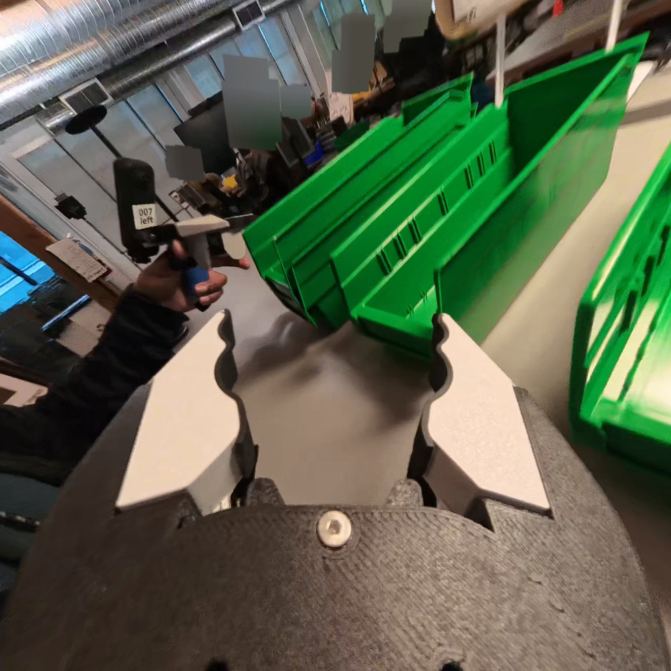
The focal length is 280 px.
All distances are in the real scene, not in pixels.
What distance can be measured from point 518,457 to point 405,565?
4.0 cm

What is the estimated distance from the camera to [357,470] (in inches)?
8.07

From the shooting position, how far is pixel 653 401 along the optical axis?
0.494ft

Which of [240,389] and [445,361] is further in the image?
[240,389]

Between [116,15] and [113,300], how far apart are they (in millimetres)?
3695

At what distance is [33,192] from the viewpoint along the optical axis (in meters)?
4.392

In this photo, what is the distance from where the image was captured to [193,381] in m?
0.086

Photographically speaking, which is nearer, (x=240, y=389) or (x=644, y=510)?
(x=644, y=510)

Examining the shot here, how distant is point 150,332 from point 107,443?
41.4cm

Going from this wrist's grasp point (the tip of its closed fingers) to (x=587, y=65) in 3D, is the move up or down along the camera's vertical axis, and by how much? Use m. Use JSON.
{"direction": "up", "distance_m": 0.221}

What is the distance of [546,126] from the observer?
289 mm

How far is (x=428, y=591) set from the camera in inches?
1.72

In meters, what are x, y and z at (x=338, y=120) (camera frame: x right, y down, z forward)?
(0.030, -1.926, 2.516)

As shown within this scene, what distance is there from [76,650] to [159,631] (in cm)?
1.1

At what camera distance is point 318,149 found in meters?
2.772

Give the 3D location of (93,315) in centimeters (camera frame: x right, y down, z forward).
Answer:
(-274.3, -23.1, 318.6)

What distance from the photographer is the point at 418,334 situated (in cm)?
19.6

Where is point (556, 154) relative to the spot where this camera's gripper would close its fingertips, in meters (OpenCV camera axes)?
(0.152, -0.108, 0.039)

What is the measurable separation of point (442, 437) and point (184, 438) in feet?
0.212

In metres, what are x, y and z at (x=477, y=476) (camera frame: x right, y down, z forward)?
(0.032, 0.032, 0.064)

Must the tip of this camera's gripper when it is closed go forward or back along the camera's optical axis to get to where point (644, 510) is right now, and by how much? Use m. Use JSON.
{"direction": "back", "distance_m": 0.025}

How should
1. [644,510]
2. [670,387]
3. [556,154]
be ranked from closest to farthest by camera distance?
1. [644,510]
2. [670,387]
3. [556,154]

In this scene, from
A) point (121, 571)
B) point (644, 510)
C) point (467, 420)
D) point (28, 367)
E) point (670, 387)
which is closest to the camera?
point (121, 571)

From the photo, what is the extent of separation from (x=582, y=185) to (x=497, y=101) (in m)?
0.379

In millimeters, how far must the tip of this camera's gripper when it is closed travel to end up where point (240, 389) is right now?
237

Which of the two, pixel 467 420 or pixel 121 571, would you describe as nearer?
pixel 121 571

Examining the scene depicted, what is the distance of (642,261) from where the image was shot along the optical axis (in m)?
0.123
